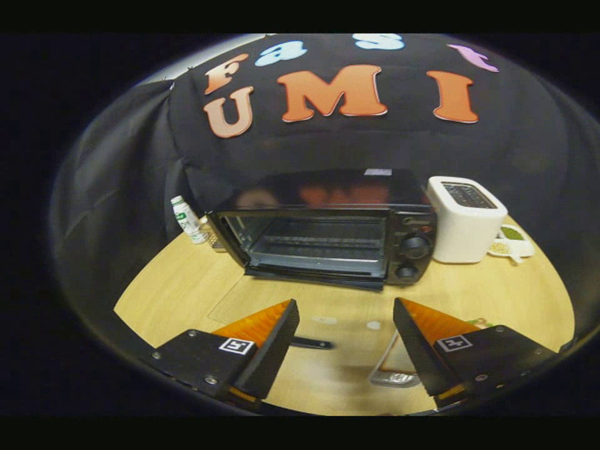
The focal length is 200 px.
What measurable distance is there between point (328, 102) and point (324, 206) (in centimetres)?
49.6

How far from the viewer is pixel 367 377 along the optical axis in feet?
0.651

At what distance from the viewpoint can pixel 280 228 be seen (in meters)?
0.540

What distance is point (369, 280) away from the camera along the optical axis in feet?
1.121

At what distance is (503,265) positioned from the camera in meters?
0.271

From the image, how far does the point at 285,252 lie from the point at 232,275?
169 millimetres

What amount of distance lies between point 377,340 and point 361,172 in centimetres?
37.1

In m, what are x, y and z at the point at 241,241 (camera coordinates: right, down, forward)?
(-0.129, 0.040, 0.434)

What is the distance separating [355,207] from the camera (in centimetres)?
25.5

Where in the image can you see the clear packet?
(395, 365)

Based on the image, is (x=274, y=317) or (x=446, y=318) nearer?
(x=446, y=318)

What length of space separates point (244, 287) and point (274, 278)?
0.078 metres

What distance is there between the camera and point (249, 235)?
454mm

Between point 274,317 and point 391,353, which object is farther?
point 391,353

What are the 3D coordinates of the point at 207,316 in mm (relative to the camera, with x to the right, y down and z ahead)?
(-219, 224, 382)

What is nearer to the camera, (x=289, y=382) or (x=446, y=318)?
(x=446, y=318)

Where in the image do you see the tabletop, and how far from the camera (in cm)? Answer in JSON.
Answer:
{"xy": [490, 300], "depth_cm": 22.4}

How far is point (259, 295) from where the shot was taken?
415mm

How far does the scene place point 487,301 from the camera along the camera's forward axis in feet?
0.741
